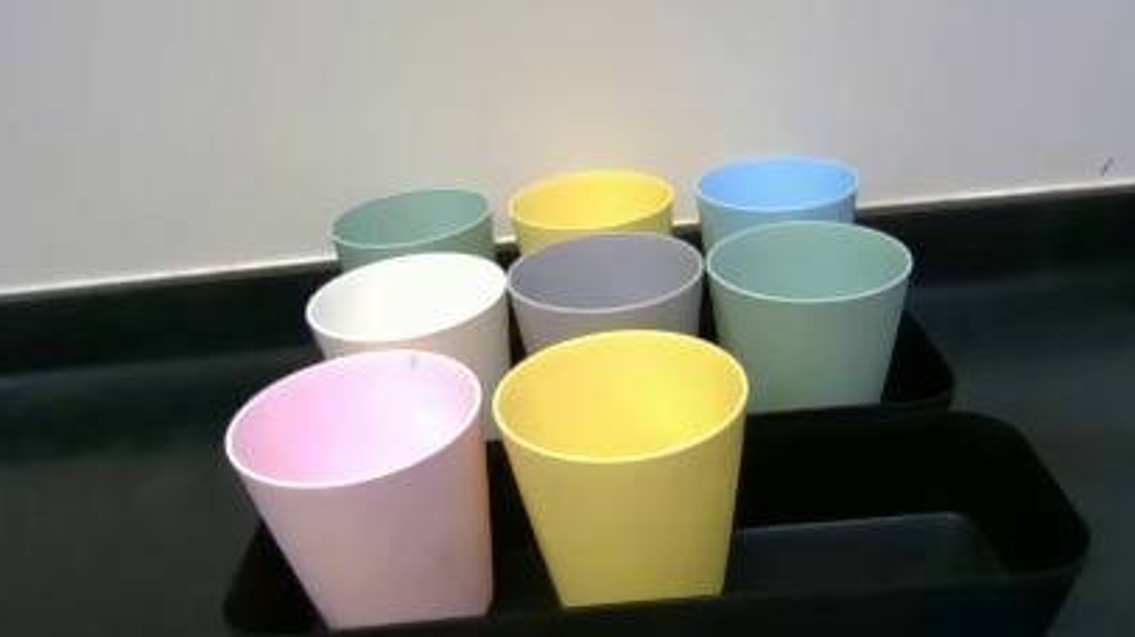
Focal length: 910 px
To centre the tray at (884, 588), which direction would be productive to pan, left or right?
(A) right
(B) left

A

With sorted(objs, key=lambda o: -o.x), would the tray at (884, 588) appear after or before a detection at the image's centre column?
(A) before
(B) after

A

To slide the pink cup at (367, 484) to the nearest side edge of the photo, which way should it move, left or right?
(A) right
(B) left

B

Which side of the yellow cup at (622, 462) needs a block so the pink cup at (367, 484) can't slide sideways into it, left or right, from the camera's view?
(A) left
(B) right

A

